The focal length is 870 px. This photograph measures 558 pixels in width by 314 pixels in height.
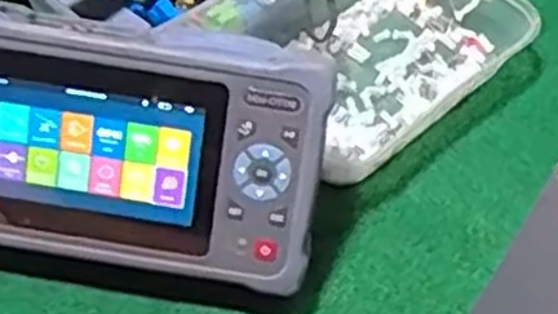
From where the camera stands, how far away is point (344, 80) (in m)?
0.493

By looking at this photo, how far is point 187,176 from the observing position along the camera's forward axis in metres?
0.382

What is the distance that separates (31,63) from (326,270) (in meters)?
0.170

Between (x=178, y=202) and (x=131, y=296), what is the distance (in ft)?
0.191

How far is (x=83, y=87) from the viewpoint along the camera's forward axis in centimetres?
37.5

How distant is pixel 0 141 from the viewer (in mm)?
386

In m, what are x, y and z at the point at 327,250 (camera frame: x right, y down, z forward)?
(0.024, 0.047, 0.437)

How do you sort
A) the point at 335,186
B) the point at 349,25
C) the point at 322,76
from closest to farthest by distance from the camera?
the point at 322,76, the point at 335,186, the point at 349,25

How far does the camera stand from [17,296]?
0.408m

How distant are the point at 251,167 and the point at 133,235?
6.5 centimetres

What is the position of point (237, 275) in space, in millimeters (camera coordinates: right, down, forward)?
(-19, 53, 392)

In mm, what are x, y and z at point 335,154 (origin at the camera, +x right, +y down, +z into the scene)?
(30, -1, 461)

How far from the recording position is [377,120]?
0.481m

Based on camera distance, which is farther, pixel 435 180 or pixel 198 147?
pixel 435 180

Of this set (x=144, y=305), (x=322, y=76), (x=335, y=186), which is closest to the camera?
(x=322, y=76)

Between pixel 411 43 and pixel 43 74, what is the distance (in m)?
0.232

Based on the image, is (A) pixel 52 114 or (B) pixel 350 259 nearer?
(A) pixel 52 114

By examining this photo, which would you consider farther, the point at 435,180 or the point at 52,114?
the point at 435,180

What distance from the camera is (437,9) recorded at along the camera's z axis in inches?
21.06

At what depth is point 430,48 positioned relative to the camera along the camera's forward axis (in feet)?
1.690

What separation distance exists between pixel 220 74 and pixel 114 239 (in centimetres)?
9.2

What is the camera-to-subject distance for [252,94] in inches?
14.60

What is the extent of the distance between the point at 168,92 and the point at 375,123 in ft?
0.478
